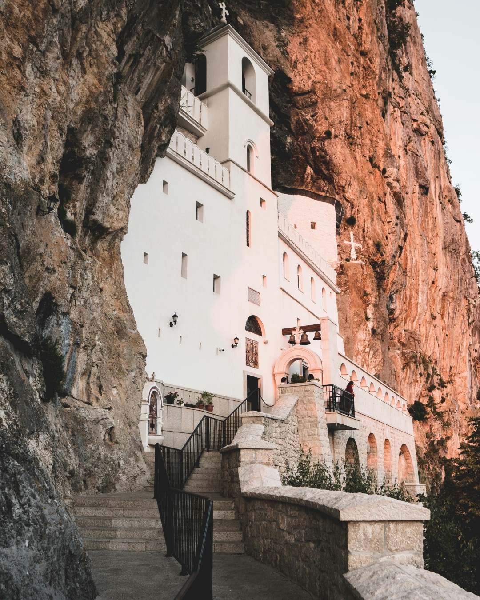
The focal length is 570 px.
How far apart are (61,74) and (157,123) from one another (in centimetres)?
584

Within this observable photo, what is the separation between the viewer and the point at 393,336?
124 ft

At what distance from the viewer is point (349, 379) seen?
75.4 ft

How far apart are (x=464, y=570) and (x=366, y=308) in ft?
80.6

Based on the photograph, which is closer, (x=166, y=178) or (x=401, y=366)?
(x=166, y=178)

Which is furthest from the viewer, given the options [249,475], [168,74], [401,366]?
[401,366]

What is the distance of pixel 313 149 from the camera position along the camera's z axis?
31625 millimetres

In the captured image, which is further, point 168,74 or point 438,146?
point 438,146

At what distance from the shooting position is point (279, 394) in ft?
58.7

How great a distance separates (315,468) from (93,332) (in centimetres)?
686

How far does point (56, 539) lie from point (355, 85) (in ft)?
110

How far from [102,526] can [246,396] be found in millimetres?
11816

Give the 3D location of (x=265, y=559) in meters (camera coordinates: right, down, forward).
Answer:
(0.31, 3.13, 6.92)

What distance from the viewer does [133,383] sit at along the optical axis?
1375 centimetres

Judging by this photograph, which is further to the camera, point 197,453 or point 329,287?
point 329,287

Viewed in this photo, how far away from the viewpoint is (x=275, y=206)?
24.9m

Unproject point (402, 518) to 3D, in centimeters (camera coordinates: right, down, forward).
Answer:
(128, 173, 453)

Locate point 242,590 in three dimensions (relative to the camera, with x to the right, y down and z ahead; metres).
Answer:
(0.02, 2.91, 5.74)

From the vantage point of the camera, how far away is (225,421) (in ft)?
46.9

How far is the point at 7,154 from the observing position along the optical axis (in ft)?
26.0

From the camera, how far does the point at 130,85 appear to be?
14.6 meters

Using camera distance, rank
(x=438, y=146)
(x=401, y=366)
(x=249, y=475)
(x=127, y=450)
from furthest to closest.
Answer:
(x=438, y=146)
(x=401, y=366)
(x=127, y=450)
(x=249, y=475)

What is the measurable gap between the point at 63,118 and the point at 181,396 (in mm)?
8743
